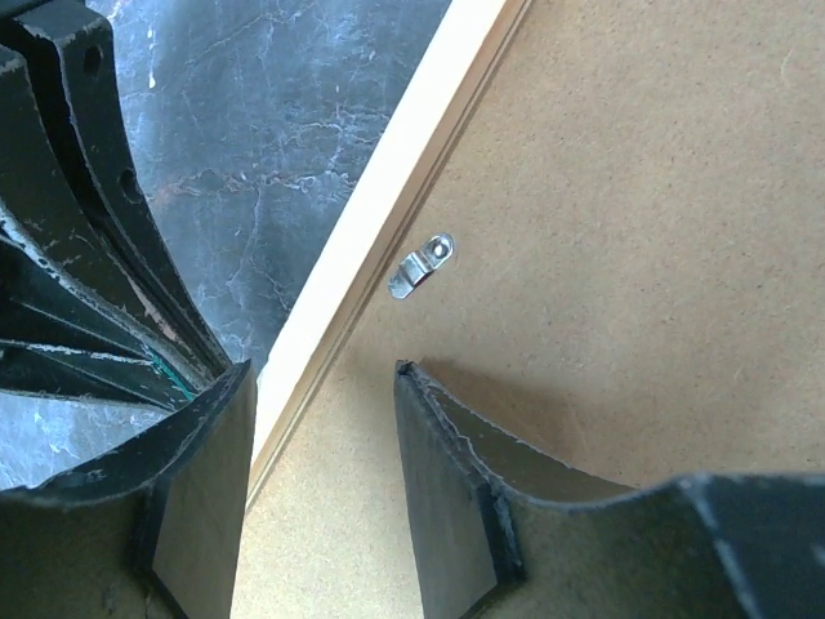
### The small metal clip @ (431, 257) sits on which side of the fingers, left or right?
Right.

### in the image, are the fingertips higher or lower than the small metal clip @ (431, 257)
Lower.

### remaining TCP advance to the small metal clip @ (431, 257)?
3.3 cm.

